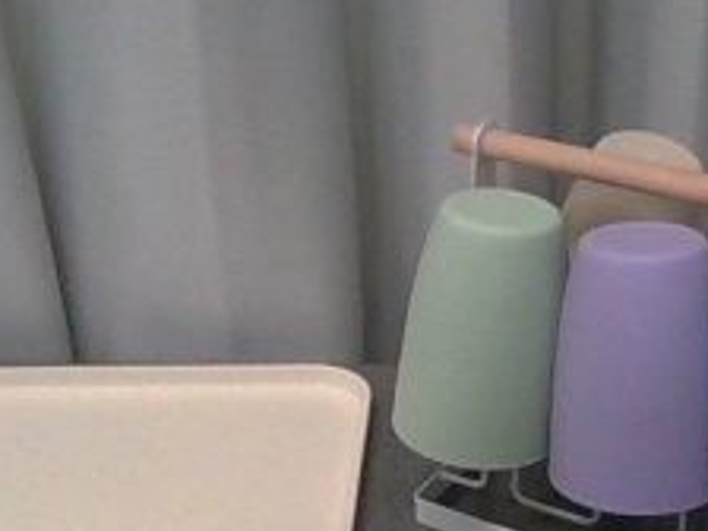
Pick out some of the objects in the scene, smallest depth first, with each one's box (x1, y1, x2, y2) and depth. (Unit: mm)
green cup: [392, 186, 566, 471]; 537 mm
beige cup: [563, 130, 708, 253]; 555 mm

